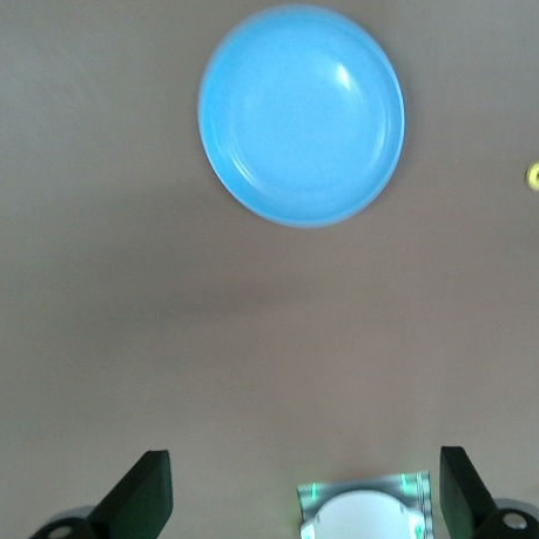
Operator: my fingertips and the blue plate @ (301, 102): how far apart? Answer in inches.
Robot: About 14.7 inches from the blue plate.
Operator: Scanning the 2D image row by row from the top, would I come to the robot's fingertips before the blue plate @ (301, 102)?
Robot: No.
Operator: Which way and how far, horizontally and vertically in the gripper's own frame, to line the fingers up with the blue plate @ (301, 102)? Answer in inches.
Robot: It's 1.0 inches left and 8.6 inches up.
